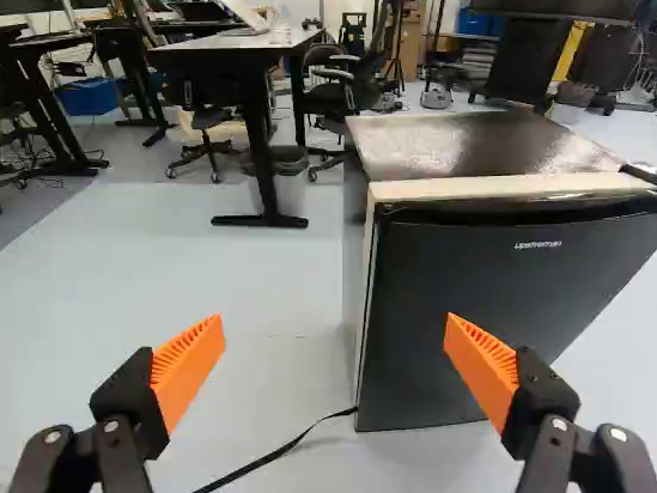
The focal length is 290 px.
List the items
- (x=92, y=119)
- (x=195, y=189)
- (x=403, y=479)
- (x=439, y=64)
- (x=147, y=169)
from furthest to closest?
1. (x=439, y=64)
2. (x=92, y=119)
3. (x=147, y=169)
4. (x=195, y=189)
5. (x=403, y=479)

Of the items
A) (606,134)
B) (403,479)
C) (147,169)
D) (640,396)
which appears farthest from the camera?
(606,134)

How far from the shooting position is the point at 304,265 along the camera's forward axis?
1435 millimetres

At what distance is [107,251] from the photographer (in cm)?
157.3

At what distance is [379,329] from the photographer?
0.51 m

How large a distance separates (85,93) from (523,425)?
199.71 inches

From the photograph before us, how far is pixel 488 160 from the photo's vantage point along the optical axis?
0.47 m

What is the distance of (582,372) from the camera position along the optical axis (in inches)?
37.51

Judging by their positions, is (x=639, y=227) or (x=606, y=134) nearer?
(x=639, y=227)

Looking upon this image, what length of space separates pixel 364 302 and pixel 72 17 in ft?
8.53

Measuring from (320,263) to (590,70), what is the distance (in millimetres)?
4289

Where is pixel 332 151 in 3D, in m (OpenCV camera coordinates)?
(0.032, -0.780, 2.383)

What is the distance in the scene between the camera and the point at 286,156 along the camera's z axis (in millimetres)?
1524

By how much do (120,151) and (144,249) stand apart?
68.17 inches

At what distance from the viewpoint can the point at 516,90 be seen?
3.50 m

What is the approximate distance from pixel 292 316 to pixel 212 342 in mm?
1054

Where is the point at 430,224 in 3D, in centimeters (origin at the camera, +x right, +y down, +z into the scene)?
(13.3, -2.8, 37.1)

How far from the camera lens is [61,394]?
0.97 m

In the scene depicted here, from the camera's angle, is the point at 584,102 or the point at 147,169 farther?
the point at 584,102

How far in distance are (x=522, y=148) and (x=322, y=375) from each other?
87.7cm

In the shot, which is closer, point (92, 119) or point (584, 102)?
point (584, 102)

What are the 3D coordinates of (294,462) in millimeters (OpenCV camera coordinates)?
(-96, 622, 799)

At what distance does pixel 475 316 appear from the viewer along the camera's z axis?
0.50m
